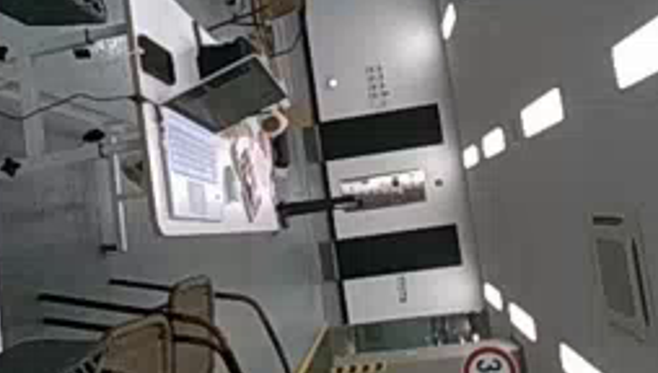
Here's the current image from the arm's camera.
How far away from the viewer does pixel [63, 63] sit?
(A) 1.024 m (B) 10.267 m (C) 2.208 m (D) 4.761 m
(C) 2.208 m
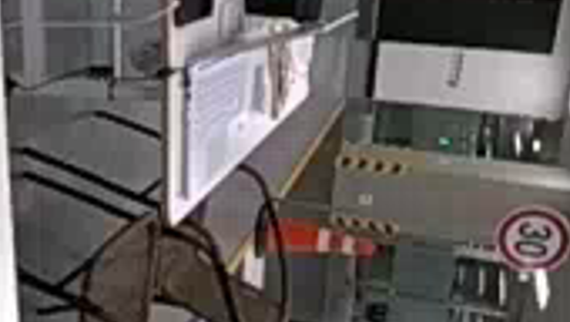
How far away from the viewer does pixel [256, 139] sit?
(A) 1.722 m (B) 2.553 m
(A) 1.722 m
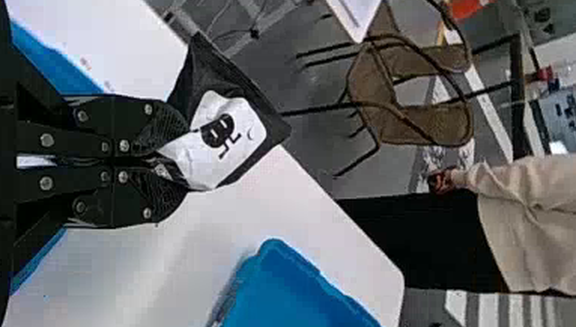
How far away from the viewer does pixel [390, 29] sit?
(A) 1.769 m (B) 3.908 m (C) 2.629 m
(A) 1.769 m
